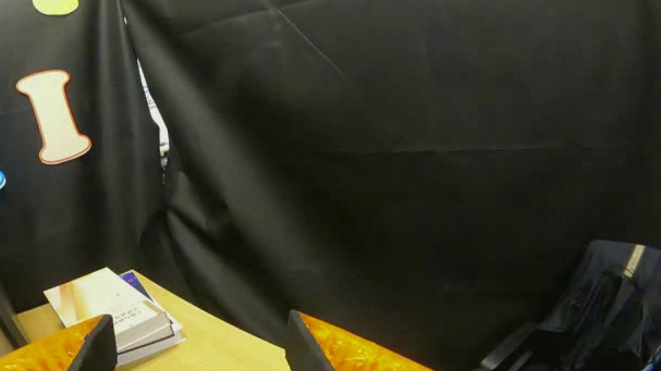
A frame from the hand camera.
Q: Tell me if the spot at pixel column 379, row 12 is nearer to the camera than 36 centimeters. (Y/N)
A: N
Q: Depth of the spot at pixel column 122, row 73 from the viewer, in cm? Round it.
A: about 88 centimeters
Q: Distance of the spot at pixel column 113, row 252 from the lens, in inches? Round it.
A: about 34 inches
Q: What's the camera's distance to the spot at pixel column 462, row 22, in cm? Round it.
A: about 53 centimeters
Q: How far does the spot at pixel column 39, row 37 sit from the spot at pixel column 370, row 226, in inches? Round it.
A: about 42 inches
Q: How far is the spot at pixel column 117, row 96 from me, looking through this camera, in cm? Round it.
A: about 88 centimeters
